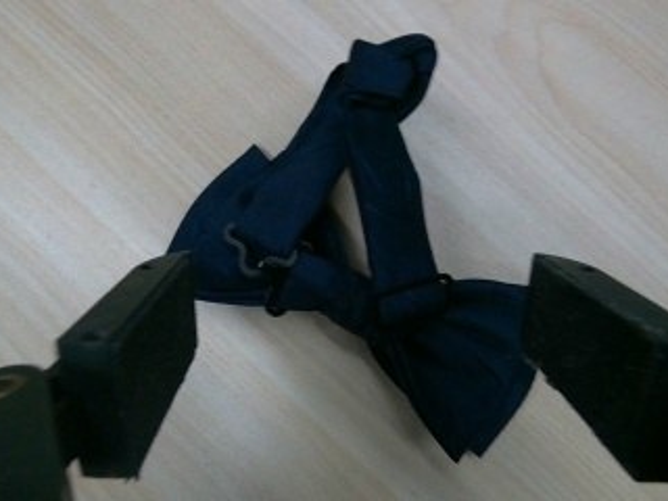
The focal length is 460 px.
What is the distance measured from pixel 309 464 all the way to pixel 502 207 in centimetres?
10.3

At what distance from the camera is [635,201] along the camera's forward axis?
151 millimetres

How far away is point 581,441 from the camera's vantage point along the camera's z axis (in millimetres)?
144

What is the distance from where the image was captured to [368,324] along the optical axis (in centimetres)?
12.7

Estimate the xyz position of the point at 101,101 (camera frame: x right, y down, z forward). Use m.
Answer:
(-0.081, -0.052, 0.154)

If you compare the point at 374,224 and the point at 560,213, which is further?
the point at 560,213

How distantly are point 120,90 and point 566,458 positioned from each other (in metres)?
0.19

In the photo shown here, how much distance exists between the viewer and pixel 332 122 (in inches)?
5.11

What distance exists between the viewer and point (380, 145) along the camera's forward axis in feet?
0.37

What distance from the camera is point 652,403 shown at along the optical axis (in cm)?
6.6

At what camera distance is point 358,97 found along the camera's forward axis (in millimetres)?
115

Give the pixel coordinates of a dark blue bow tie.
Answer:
(368,282)

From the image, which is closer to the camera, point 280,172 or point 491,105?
point 280,172

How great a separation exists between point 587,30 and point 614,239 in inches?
2.83

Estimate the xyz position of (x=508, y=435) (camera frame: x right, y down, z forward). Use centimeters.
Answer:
(5.4, 5.8, 14.4)

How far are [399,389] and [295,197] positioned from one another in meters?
0.07

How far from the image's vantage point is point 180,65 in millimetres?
155

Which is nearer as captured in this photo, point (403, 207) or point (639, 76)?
point (403, 207)
